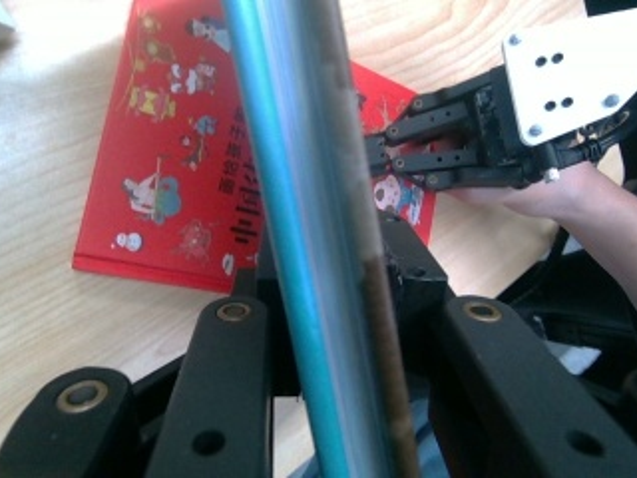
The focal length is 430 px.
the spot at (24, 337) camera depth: 0.213 m
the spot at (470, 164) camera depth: 0.266 m
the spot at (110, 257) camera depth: 0.225 m
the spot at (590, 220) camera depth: 0.320 m
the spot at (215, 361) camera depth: 0.062 m
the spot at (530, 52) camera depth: 0.202 m
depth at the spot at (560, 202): 0.309 m
